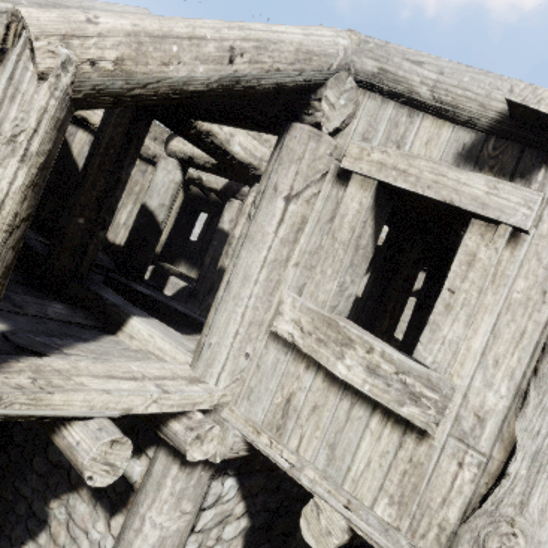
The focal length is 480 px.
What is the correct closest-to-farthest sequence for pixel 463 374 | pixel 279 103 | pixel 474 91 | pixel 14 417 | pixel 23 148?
pixel 23 148
pixel 14 417
pixel 463 374
pixel 474 91
pixel 279 103

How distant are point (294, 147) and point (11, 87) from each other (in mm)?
2130

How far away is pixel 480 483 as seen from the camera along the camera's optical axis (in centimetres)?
276

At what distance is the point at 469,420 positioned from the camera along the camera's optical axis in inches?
113

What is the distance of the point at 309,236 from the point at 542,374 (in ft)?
5.81

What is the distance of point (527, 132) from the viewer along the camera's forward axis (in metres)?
3.04

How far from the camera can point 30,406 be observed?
2330mm

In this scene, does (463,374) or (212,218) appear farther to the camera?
(212,218)

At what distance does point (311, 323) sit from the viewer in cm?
345

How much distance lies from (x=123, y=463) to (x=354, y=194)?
238cm

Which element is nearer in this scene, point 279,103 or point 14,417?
point 14,417

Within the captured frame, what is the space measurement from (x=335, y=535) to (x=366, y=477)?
0.41 m

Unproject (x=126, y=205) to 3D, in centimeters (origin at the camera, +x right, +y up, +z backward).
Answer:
(-343, 157, -1081)

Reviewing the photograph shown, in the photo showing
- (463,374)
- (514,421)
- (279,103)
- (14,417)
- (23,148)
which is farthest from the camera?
(279,103)

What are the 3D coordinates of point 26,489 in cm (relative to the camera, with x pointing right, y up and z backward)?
(-255, -221, -461)

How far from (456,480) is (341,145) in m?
2.44

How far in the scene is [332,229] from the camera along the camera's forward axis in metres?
3.60

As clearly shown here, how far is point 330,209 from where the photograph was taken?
12.1ft

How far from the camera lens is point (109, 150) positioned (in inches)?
199

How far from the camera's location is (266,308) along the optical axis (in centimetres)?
372

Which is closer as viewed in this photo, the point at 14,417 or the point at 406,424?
the point at 14,417

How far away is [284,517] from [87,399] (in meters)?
3.62

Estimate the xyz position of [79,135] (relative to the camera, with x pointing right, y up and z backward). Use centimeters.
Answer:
(-394, 279, -946)
